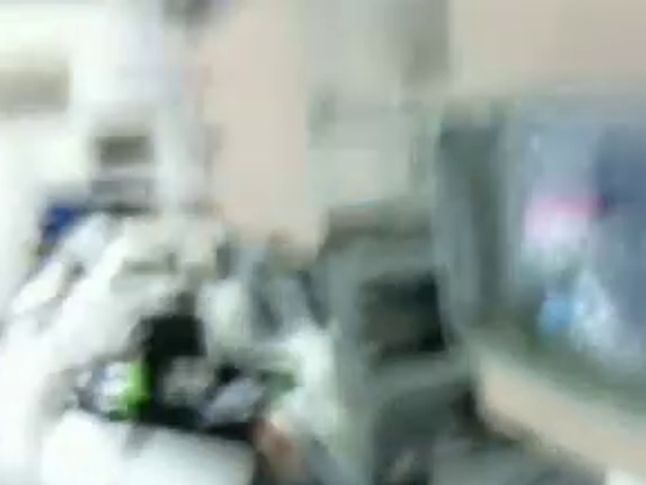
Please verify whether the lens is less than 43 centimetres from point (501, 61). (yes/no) No.
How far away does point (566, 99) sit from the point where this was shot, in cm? The camera is 54 centimetres from point (566, 99).
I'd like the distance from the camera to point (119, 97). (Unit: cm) 546 centimetres from the camera.
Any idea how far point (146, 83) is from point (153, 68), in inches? 5 inches or so.
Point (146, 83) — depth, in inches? I'd estimate 216 inches.
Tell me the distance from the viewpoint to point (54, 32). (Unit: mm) The depth is 5214 millimetres.
